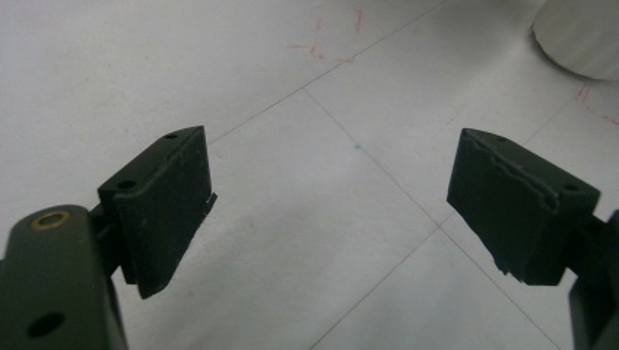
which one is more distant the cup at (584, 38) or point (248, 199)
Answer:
The cup at (584, 38).
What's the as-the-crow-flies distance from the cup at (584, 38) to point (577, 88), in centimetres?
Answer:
2.9 centimetres.
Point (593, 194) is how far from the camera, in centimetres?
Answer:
6.4 centimetres.
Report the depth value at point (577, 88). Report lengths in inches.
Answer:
6.8 inches.
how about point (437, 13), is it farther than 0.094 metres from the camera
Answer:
Yes.
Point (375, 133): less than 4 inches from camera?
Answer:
No.
